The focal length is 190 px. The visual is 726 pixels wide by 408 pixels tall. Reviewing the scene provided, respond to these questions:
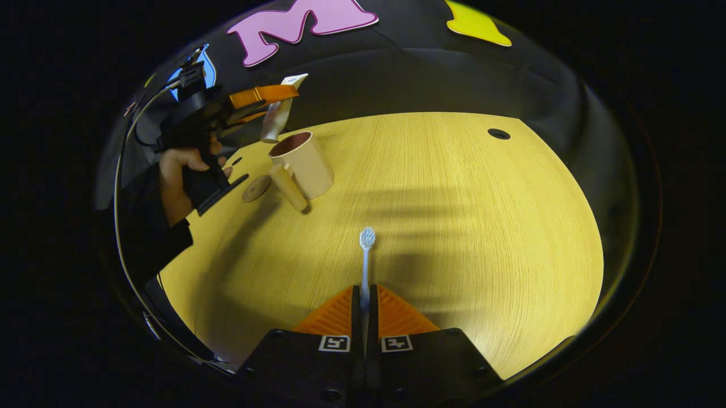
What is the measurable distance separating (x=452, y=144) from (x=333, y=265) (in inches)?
12.62

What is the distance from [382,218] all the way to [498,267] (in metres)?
0.17

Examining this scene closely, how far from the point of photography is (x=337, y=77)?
13.16 inches

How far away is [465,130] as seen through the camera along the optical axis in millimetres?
329

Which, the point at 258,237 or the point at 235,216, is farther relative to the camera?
the point at 235,216

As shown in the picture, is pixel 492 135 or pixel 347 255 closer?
pixel 347 255

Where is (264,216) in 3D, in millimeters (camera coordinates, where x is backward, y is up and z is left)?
(-308, -15, 187)

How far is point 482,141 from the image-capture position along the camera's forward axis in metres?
0.29

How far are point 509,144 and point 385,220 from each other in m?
0.33

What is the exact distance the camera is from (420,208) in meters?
0.24

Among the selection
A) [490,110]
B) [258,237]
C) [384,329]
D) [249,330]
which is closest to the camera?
[384,329]

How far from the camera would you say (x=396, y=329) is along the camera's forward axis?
0.08m

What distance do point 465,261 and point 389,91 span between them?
1.467ft

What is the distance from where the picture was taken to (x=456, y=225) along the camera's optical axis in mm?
207

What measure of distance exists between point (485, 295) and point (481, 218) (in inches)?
4.35

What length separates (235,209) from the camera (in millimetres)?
355

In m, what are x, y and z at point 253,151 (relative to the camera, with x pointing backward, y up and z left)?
(-0.577, 0.256, 0.425)

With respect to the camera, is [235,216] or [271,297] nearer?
[271,297]

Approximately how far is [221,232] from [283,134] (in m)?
0.44

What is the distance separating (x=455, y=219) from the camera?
21.2 centimetres

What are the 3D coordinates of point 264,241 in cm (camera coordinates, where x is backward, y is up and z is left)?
(-26.9, -6.1, 16.7)

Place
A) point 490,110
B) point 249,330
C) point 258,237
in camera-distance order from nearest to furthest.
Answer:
1. point 249,330
2. point 258,237
3. point 490,110

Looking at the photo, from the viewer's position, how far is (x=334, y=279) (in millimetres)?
203
